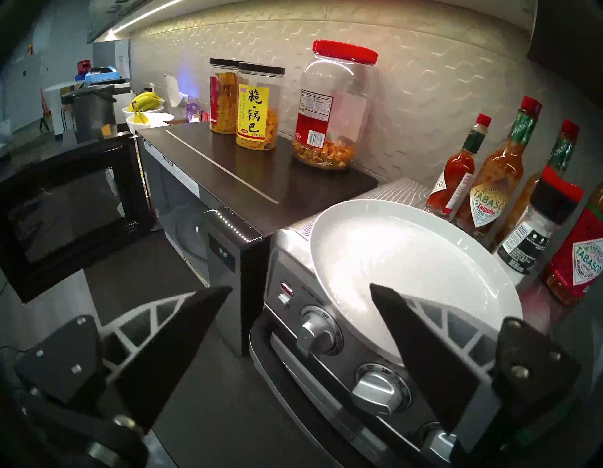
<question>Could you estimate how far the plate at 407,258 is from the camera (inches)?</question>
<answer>8.4 in</answer>
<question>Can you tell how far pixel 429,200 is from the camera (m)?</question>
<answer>0.309 m</answer>
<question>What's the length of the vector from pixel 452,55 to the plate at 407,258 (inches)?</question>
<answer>15.4 in</answer>
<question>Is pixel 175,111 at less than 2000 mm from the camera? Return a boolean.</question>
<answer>true</answer>
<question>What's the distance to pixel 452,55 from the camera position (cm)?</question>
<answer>33.3 cm</answer>
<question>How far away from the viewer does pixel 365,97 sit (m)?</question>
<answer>0.429 m</answer>
